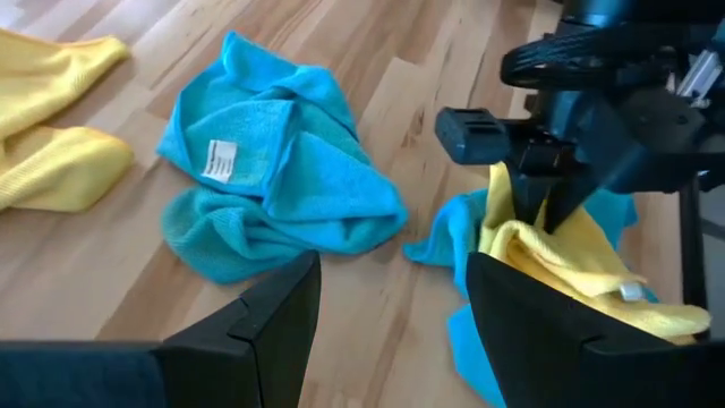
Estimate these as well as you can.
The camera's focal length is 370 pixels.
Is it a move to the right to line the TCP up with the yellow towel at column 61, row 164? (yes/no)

no

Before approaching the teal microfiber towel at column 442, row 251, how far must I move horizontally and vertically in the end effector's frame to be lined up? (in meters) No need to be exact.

right by 0.05, then down by 0.07

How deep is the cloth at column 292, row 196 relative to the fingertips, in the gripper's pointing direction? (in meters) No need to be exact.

0.16

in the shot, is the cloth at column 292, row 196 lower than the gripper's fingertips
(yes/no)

no

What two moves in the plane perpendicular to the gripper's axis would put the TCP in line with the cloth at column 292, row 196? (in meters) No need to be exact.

left by 0.06, then down by 0.03

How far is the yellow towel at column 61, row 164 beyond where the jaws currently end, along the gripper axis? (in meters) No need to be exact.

0.15

